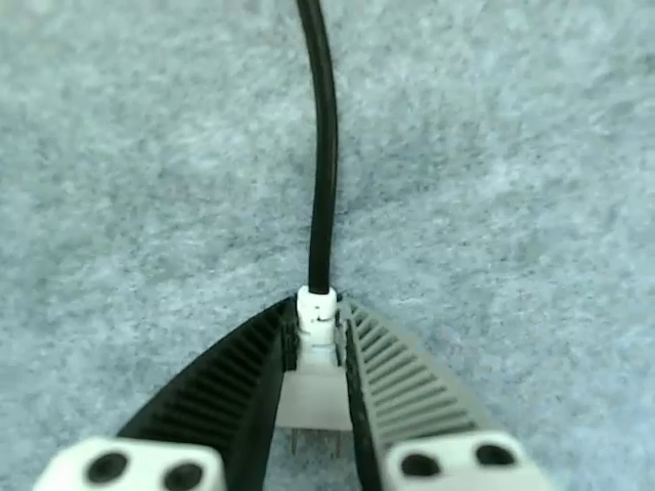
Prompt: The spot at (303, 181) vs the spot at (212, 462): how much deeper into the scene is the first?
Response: 78 mm.

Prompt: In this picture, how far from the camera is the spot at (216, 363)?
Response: 102 mm.

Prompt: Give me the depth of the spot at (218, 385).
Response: 95 mm.

